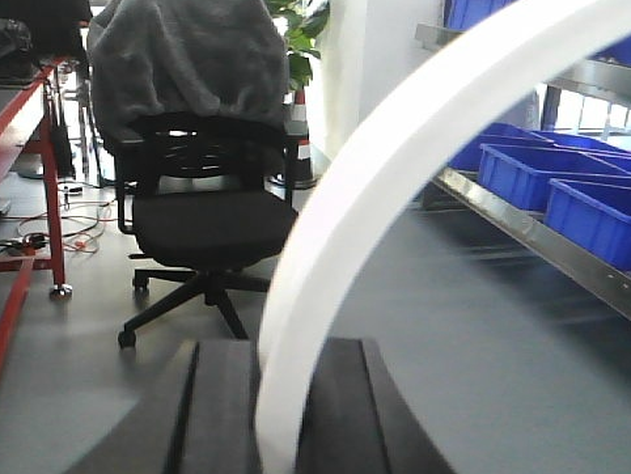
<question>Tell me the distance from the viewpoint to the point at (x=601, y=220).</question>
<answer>roughly 192 cm</answer>
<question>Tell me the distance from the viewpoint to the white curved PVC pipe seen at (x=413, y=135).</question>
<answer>roughly 8 cm</answer>
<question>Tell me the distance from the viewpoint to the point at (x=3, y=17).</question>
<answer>roughly 223 cm</answer>
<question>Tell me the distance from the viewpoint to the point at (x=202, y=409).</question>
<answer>roughly 9 cm</answer>
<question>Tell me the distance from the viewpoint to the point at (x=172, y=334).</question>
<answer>roughly 209 cm</answer>
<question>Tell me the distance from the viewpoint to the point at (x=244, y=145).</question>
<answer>roughly 223 cm</answer>
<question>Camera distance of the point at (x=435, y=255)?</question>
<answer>roughly 275 cm</answer>
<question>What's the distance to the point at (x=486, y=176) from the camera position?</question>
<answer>roughly 252 cm</answer>
